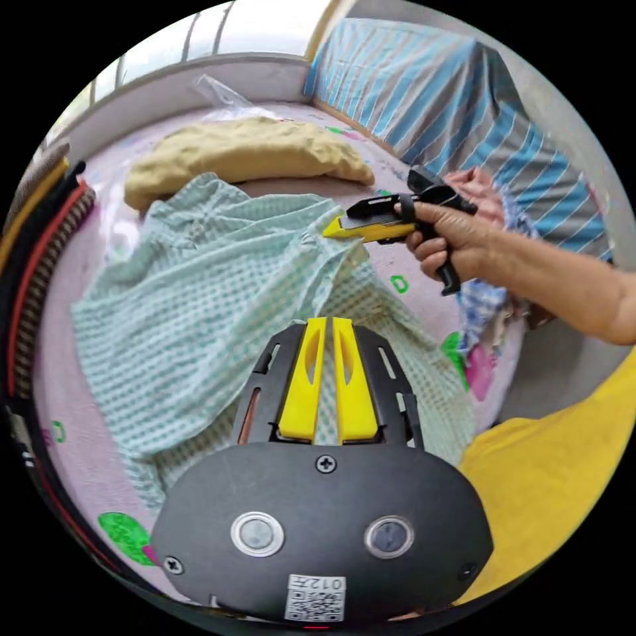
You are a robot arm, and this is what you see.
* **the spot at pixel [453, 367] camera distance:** 388 millimeters.
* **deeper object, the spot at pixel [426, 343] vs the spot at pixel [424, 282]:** The spot at pixel [424, 282].
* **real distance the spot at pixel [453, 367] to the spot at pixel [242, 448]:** 495 millimeters.
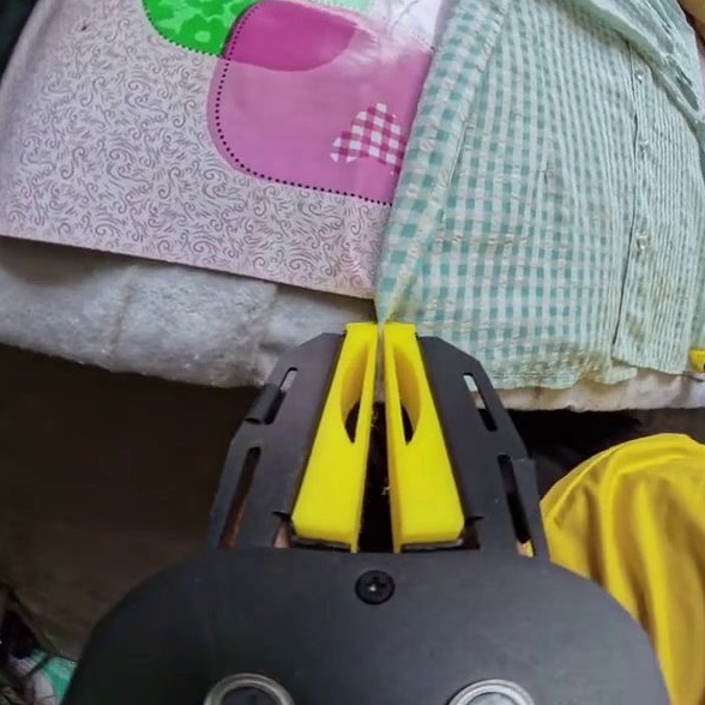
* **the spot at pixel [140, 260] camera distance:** 148 millimeters.
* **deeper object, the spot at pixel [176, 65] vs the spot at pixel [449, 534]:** The spot at pixel [176, 65].
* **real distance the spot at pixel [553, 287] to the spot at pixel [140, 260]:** 276 millimeters.
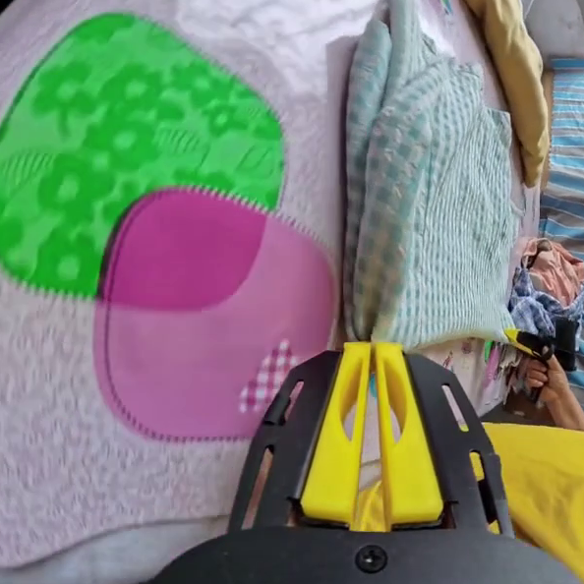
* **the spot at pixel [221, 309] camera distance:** 140 millimeters.
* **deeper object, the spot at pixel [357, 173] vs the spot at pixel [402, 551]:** The spot at pixel [357, 173].
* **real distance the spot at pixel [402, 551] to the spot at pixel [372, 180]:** 177 millimeters.
